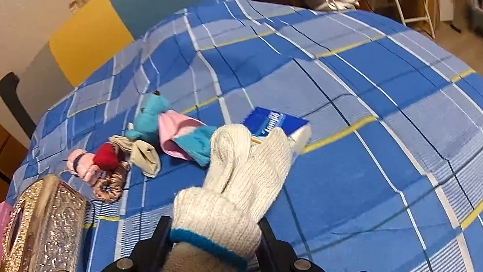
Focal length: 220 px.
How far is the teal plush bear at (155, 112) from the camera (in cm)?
31.2
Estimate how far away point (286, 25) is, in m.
0.407
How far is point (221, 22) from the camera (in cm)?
49.0
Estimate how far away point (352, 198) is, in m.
0.168
